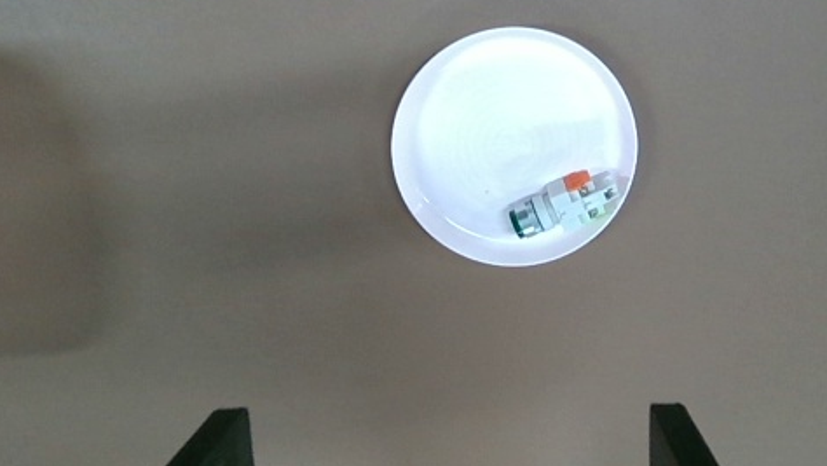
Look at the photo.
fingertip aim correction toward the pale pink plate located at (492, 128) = 1 centimetre right, 5 centimetres up
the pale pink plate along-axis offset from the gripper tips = 36 centimetres
